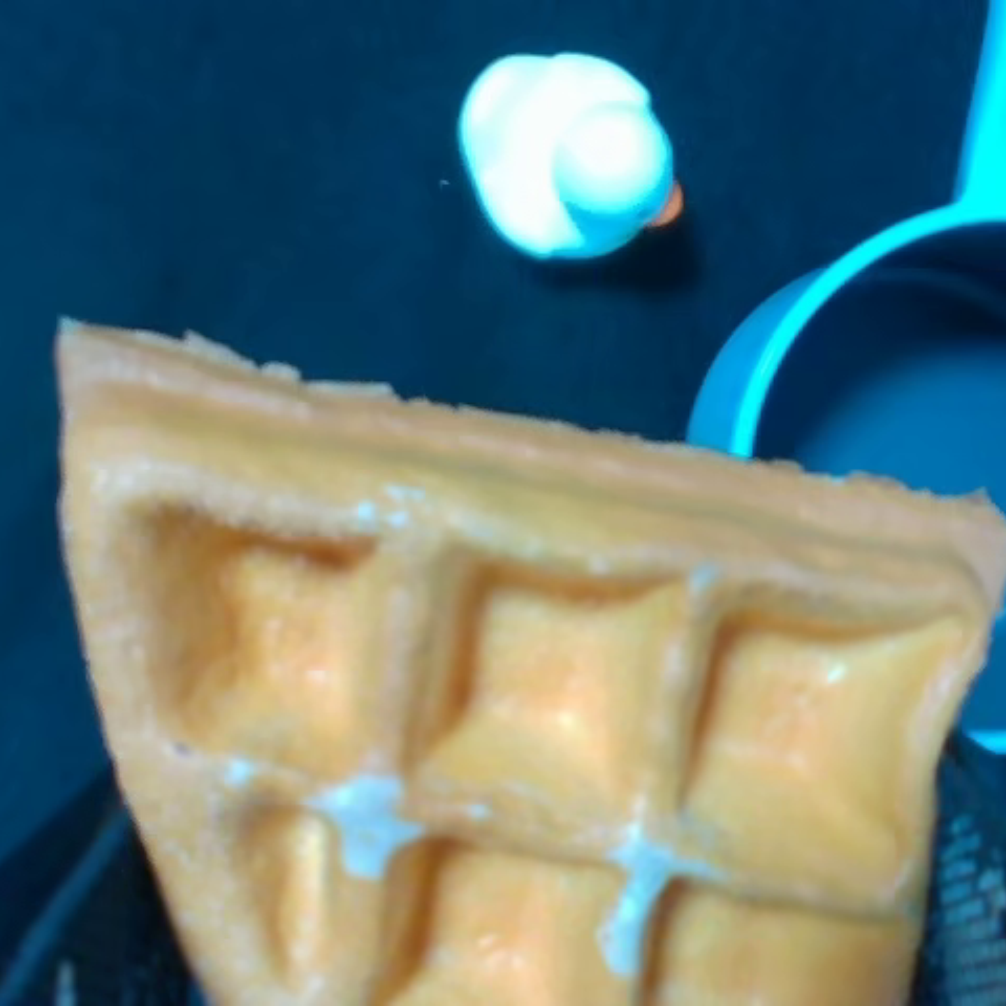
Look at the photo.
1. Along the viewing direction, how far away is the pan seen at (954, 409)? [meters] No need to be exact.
0.32
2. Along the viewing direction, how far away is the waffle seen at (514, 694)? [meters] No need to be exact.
0.10
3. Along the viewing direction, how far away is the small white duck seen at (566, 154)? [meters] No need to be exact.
0.28
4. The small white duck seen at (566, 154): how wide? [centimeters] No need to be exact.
4
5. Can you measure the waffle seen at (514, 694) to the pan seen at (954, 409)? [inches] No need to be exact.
10
